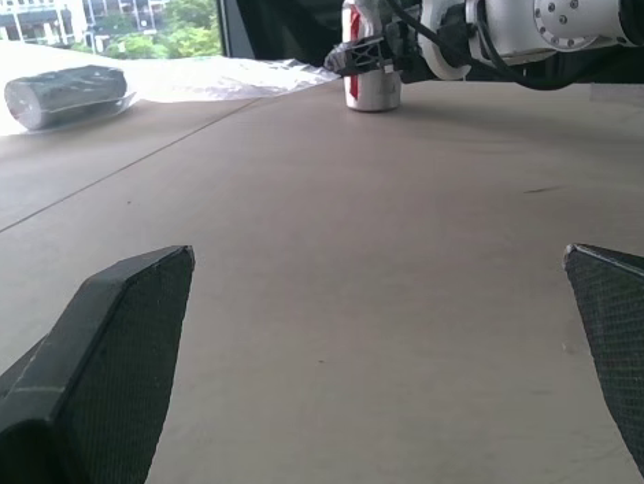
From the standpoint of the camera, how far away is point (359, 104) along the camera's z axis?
0.506 m

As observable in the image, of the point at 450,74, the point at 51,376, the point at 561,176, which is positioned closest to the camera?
the point at 51,376

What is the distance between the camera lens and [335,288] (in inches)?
8.98

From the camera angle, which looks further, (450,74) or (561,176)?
(450,74)

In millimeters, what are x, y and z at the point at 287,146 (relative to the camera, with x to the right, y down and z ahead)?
(-27, -74, 419)

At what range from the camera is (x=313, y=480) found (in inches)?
5.70

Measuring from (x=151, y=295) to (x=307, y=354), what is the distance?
11.7 cm

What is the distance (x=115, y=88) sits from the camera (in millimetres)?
575

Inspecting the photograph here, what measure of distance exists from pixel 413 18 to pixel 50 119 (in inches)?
14.32

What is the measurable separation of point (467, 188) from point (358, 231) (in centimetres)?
8.8

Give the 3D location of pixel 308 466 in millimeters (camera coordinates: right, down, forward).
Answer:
(-4, 61, 149)

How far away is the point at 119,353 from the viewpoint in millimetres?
70

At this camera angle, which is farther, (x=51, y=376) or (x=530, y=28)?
(x=530, y=28)

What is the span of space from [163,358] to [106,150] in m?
0.402

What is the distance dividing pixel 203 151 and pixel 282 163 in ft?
0.257

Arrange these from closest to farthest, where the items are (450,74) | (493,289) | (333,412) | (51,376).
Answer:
(51,376)
(333,412)
(493,289)
(450,74)

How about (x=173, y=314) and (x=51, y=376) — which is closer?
(x=51, y=376)

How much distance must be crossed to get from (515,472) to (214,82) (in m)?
0.555

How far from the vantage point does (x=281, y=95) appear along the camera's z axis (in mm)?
602

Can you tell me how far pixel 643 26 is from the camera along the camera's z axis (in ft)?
1.000

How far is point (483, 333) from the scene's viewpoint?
19.7 centimetres

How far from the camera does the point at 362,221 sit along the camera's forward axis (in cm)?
28.9

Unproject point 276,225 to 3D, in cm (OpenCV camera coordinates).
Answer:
(-2.4, -0.9, 29.1)
